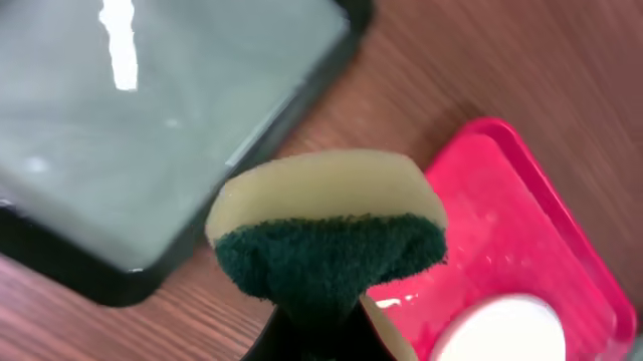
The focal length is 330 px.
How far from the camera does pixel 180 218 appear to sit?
0.783 ft

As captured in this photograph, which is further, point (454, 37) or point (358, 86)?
point (454, 37)

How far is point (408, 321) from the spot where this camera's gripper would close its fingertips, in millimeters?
261

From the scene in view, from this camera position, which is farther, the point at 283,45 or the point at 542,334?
the point at 542,334

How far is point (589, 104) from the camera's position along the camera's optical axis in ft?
1.155

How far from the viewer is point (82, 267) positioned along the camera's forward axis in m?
0.210

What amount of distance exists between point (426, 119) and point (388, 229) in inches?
9.94

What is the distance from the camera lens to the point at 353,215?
63mm

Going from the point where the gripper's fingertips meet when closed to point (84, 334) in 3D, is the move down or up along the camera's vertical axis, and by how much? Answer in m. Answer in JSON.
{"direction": "down", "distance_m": 0.078}

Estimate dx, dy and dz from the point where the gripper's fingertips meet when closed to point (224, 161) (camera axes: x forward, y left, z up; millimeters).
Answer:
(147, 71, 48)

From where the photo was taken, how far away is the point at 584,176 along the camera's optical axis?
14.44 inches

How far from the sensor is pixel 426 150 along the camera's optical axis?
0.298 metres

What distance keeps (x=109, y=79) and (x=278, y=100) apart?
0.113 m

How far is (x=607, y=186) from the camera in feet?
1.249

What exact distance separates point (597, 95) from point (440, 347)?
0.321 m

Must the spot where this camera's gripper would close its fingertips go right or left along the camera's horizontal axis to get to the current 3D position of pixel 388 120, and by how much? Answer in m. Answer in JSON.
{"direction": "right", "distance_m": 0.059}

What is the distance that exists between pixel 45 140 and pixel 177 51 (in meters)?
0.101

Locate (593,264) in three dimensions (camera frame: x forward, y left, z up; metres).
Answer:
(0.380, -0.321, -0.098)

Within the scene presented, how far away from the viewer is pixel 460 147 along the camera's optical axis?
30.5cm

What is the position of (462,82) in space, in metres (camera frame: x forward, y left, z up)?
(0.299, -0.130, 0.091)

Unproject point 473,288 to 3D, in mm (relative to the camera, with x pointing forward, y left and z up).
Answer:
(338, -159, -112)

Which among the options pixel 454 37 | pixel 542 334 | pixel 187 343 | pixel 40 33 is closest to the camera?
pixel 40 33

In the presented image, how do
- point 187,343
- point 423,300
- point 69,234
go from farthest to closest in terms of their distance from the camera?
point 423,300, point 187,343, point 69,234

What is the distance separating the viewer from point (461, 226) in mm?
321

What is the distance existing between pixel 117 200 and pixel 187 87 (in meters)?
0.092

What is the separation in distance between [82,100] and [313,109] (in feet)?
0.516

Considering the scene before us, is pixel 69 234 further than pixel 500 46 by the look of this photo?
No
